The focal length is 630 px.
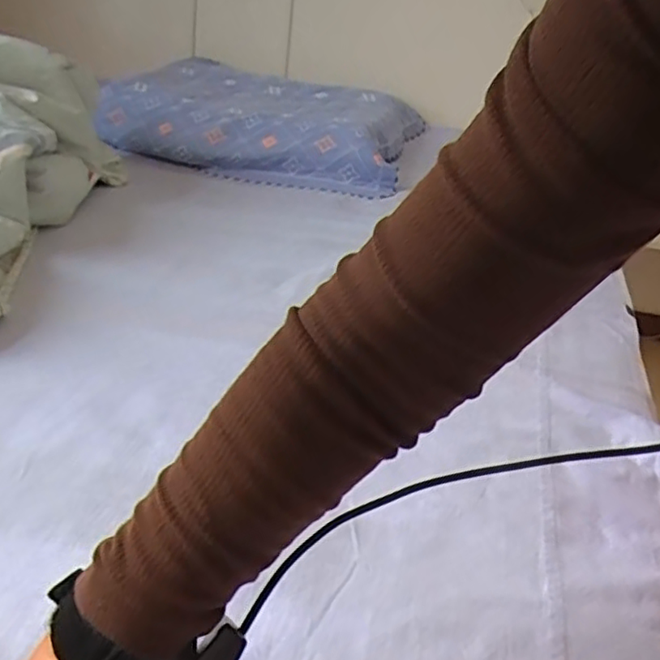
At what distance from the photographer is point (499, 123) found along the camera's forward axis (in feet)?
0.78

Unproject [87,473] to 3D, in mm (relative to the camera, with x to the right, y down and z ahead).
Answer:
(-204, 121, 531)

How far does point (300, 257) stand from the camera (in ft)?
3.30

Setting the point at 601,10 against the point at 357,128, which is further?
the point at 357,128

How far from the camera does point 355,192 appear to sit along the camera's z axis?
127.0 centimetres

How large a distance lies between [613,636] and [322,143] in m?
1.07

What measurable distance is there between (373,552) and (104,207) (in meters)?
0.79

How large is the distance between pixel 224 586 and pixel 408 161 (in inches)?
52.89

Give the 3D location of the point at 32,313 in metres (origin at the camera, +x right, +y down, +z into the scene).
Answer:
(-0.361, -0.020, 0.764)

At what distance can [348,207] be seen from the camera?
1230 millimetres

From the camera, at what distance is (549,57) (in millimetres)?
226

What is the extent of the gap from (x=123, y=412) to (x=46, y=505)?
13.8 cm

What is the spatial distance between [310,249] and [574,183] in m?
0.83

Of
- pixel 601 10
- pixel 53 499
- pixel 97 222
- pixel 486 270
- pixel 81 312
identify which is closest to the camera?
pixel 601 10

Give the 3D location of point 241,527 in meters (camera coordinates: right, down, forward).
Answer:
(-0.042, 0.093, 0.297)

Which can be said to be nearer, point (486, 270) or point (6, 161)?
point (486, 270)

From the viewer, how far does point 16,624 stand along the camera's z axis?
1.364 feet

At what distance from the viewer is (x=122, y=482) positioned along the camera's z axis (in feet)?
1.71

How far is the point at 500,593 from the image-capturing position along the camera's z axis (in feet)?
1.52

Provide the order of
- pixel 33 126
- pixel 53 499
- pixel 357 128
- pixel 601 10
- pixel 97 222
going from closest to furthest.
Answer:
pixel 601 10, pixel 53 499, pixel 33 126, pixel 97 222, pixel 357 128

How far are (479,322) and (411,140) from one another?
1358 mm

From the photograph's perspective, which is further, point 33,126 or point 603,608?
point 33,126

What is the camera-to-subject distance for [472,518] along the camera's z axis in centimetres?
53.0
